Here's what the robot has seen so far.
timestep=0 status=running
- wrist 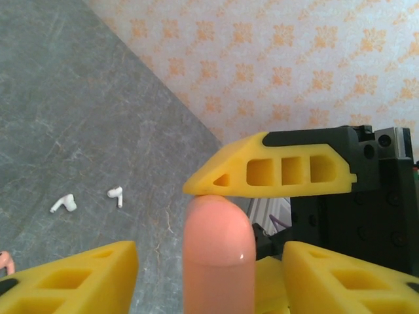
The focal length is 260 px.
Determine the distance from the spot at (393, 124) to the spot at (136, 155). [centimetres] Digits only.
59.5
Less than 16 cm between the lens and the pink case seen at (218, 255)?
Yes
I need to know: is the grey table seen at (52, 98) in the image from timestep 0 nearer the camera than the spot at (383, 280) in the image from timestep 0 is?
No
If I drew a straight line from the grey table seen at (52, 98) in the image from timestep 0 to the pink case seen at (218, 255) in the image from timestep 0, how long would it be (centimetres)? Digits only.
45.4
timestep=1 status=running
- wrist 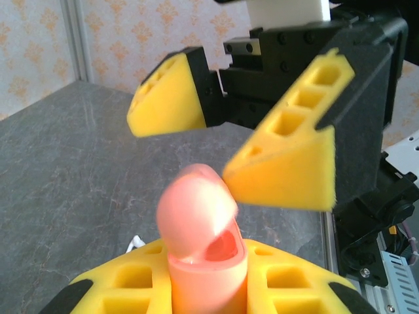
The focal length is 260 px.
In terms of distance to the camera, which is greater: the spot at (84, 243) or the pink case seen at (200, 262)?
spot at (84, 243)
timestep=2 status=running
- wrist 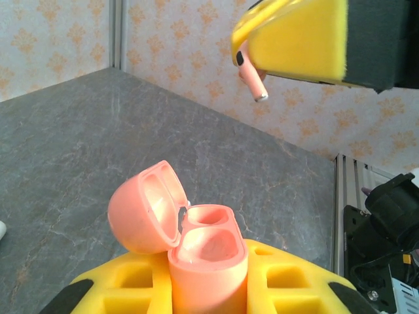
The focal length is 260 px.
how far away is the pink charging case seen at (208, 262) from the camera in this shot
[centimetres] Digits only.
6.5
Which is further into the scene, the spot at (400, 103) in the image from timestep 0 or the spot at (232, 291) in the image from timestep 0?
spot at (400, 103) in the image from timestep 0
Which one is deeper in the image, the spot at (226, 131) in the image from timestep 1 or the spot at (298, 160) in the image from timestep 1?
spot at (226, 131) in the image from timestep 1
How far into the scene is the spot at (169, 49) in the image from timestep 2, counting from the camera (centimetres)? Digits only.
74.9
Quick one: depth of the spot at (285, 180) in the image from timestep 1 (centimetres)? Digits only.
8.8
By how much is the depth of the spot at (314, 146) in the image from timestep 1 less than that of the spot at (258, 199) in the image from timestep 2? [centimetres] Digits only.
40.7
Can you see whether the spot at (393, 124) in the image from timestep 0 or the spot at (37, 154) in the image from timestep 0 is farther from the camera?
spot at (393, 124) in the image from timestep 0
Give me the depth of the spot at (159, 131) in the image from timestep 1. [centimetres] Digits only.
17.7
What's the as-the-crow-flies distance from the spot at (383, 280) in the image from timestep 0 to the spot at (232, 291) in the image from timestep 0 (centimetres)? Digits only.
3.8
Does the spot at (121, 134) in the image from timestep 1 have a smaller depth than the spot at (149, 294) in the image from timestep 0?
No
